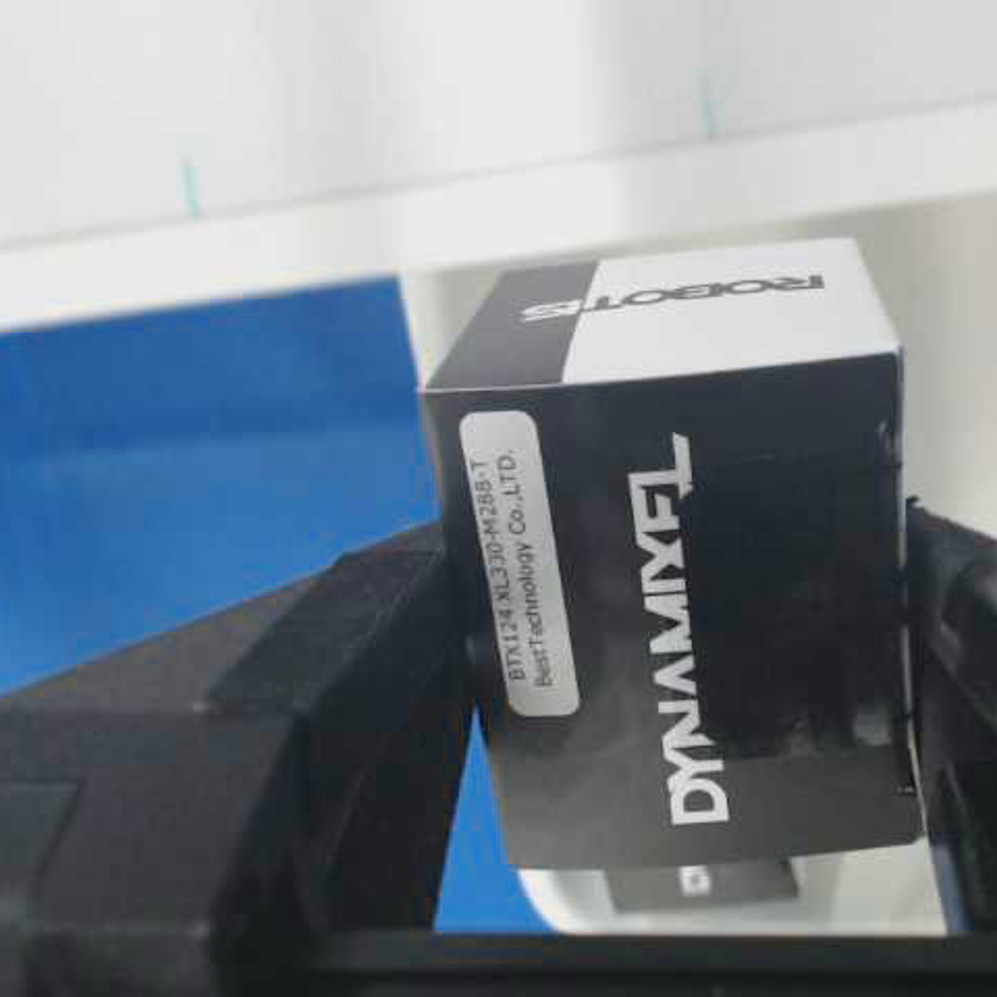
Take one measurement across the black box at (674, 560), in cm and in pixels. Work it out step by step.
Real span ≈ 3.9 cm
Endpoints: (460, 580), (901, 539)
Span in the image = √((901 - 460)² + (580 - 539)²) = 443 px
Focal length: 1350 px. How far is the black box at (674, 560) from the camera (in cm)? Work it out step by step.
Distance = focal length · real span / span in the image = 1350 · 3.9 / 443 = 11.9 cm
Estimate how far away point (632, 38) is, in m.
0.24
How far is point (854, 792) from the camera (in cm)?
12.9
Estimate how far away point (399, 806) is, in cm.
12.1
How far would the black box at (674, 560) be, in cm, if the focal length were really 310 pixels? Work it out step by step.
Distance = focal length · real span / span in the image = 310 · 3.9 / 443 = 2.7 cm
